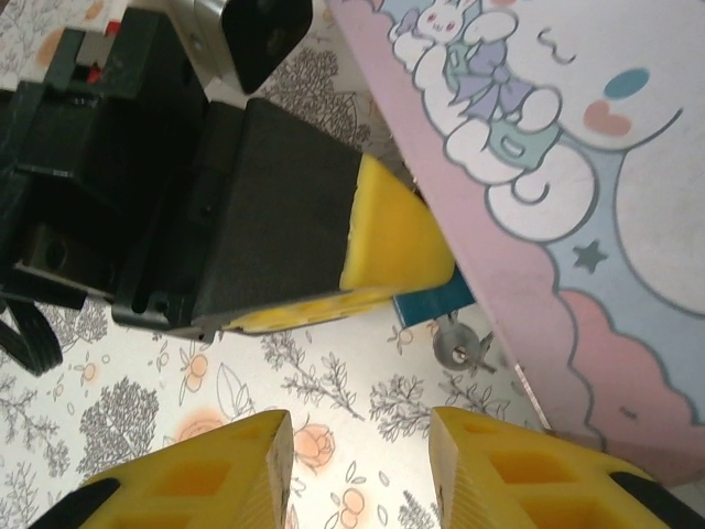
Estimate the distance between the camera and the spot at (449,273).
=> 12 centimetres
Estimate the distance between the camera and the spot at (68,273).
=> 9 centimetres
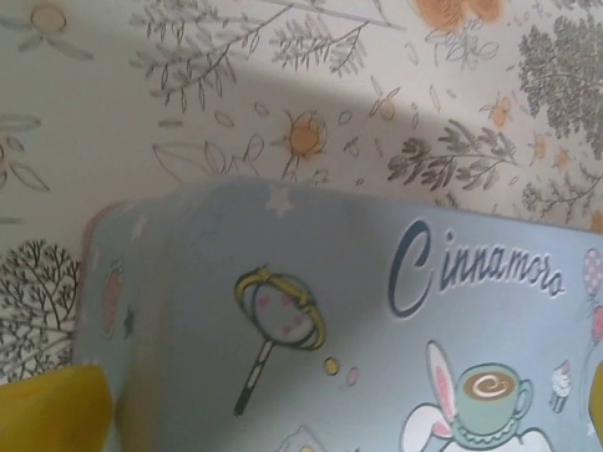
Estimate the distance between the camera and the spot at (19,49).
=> 13 centimetres
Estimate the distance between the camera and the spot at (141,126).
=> 15 centimetres
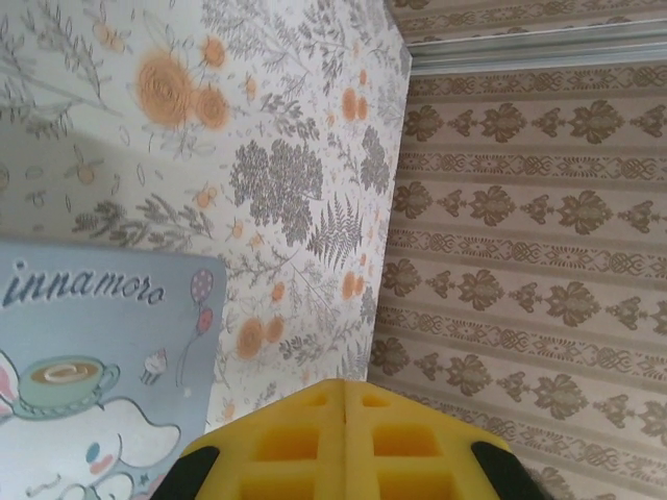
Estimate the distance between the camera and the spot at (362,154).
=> 56 centimetres
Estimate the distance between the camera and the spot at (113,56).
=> 23 centimetres
